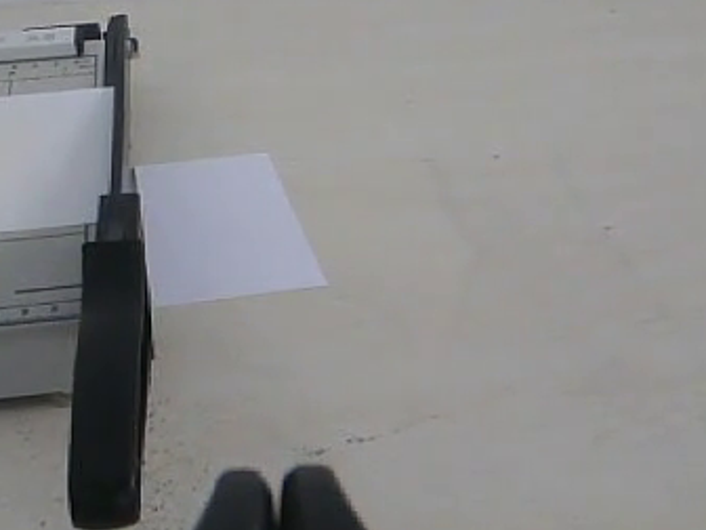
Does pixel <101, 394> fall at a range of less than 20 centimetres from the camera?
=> no
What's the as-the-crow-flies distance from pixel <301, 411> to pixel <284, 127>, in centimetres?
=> ~20.0 centimetres
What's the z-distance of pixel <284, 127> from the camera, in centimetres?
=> It's about 52.5 centimetres away.
